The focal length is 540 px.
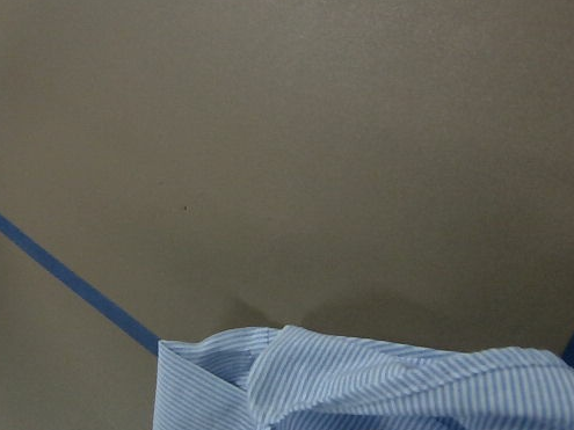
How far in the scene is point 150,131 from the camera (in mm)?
288

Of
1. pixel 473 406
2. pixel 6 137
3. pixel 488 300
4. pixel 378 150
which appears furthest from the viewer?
pixel 6 137

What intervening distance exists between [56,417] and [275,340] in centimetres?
17.7

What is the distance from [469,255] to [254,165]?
0.347 ft

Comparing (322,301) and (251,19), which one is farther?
(251,19)

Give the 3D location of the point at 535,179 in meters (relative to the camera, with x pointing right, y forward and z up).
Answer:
(0.091, 0.196, 0.013)

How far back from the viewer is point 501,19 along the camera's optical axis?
0.665 feet

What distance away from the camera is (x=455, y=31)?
0.692 ft

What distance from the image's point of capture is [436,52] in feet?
0.703

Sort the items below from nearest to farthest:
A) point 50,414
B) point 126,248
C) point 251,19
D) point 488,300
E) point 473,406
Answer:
point 473,406 < point 488,300 < point 251,19 < point 126,248 < point 50,414

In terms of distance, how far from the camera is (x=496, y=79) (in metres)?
0.203

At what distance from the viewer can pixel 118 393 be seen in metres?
0.295

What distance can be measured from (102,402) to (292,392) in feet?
0.471

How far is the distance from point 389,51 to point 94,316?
0.213 m

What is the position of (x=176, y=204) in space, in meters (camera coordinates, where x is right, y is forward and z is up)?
(-0.057, 0.277, 0.005)

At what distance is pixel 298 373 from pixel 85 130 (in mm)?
193

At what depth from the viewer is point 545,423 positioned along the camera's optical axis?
17.1 cm

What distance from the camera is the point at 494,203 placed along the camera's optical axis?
20.2 centimetres

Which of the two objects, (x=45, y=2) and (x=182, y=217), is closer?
(x=182, y=217)

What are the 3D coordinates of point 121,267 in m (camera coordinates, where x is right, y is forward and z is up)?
(-0.091, 0.293, -0.029)

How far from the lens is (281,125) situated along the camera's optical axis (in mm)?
247

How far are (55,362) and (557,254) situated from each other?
0.914 feet

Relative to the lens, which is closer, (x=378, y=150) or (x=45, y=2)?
(x=378, y=150)
